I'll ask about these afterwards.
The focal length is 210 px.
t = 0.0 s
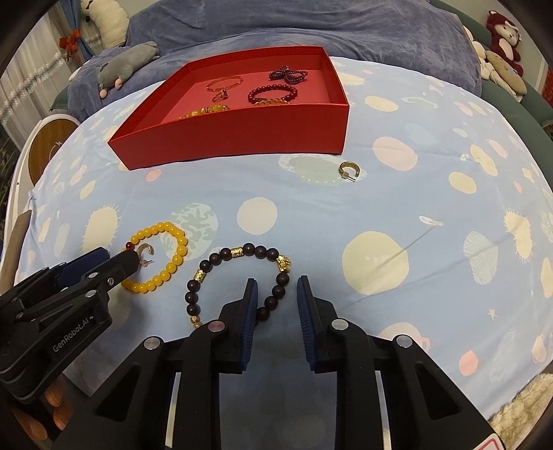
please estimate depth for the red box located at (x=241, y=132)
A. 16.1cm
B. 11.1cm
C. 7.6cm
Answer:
A
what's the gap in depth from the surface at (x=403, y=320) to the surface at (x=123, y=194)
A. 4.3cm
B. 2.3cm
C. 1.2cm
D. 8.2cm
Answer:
D
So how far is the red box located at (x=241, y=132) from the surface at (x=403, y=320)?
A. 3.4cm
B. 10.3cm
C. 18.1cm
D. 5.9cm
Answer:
C
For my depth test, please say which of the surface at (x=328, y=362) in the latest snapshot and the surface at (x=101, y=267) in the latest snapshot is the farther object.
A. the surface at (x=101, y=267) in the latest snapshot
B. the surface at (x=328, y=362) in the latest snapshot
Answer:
A
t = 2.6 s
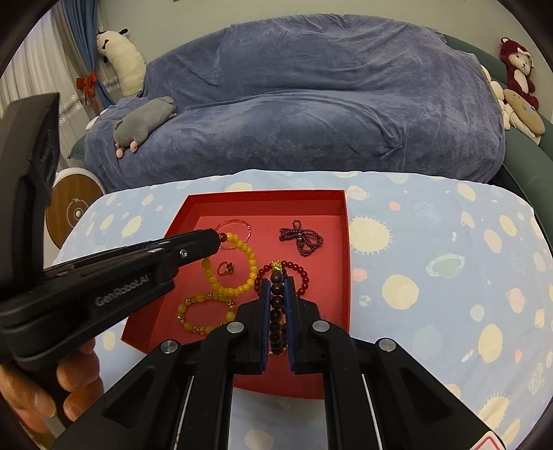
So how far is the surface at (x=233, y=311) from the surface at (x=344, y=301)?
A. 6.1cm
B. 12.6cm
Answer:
B
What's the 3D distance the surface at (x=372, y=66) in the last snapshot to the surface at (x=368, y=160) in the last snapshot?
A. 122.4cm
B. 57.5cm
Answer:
B
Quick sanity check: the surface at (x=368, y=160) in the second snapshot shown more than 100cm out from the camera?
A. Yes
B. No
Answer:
B
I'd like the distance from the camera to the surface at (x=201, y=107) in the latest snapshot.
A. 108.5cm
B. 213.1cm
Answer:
A
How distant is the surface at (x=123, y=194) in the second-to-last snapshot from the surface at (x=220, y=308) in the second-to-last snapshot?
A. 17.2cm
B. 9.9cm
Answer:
A
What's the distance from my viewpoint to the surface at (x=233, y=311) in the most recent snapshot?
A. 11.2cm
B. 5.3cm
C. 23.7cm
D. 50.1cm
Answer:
C
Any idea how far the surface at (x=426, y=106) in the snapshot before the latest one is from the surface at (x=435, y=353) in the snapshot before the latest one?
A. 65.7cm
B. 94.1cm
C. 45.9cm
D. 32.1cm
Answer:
D
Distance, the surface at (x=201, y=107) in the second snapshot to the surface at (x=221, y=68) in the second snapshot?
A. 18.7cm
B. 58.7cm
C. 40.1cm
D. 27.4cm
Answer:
D
